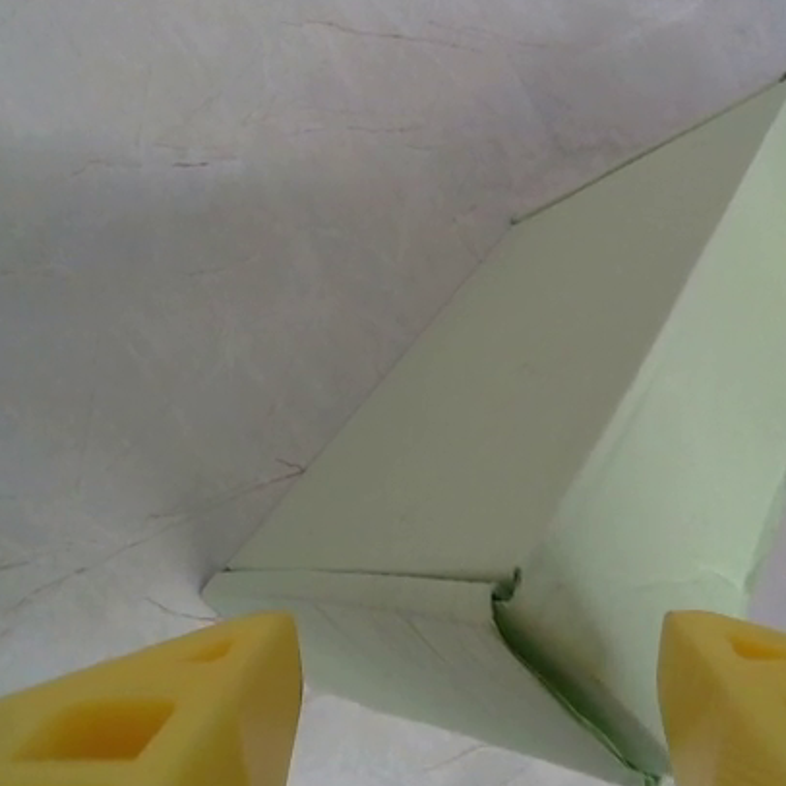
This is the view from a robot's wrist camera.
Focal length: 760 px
Input: Looking down the gripper's axis, how far ahead of the tips is the green paper box at (601, 440)? Answer in centimeters. Reply in plain English.
Output: Counting only the direction the gripper points, the green paper box at (601, 440) is ahead of the jaw tips by 2.3 cm.
Input: need the TCP aimed at the green paper box at (601, 440), camera frame up or down? Reply in plain English.
Output: Aiming the end effector at the green paper box at (601, 440) requires, in the camera image, a move up.
Input: Side offset from my fingertips to the green paper box at (601, 440)? Answer in centimeters. Reply in plain English.
Output: I need to move sideways to line up with the green paper box at (601, 440), and the move is 1.7 cm right.
